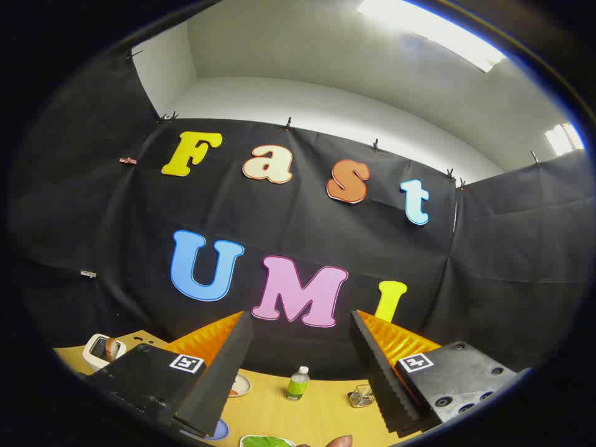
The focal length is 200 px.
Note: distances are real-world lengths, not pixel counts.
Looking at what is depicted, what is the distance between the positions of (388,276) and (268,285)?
0.525 metres

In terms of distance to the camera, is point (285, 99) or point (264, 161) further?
point (285, 99)

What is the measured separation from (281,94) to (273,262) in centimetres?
144.7

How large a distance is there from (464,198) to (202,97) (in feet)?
6.934

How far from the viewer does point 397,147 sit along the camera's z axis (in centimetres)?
122.1

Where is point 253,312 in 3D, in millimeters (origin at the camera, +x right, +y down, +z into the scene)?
(-184, 411, 739)

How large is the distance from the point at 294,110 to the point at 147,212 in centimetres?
119.0

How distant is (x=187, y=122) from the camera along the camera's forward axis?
0.957 meters

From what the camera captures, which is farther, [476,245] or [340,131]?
[340,131]

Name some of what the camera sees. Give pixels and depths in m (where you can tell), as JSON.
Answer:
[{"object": "little wire rack", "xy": [361, 395]}, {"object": "black booth wall", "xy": [498, 261]}, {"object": "leafy greens", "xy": [266, 441]}, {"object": "blue plate", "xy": [218, 429]}, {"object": "small bottle", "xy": [297, 383], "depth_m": 0.451}, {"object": "toaster", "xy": [100, 351]}]

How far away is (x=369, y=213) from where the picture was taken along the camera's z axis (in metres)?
0.879

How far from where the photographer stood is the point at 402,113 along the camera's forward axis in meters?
1.364

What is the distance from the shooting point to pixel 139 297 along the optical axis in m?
0.728

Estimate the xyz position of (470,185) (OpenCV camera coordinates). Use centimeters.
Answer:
(105.8, -28.9, 90.2)

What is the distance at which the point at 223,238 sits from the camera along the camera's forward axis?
0.804m

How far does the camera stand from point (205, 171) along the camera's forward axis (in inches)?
34.38

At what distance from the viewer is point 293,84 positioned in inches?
53.13
